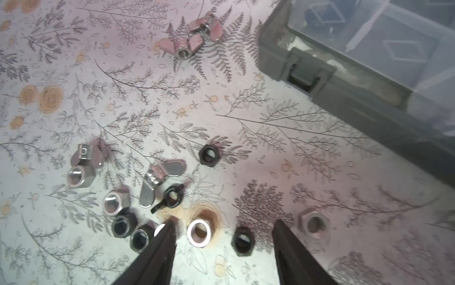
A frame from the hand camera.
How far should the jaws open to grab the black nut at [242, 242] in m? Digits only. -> 0.020
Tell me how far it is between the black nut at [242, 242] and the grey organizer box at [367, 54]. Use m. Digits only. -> 0.210
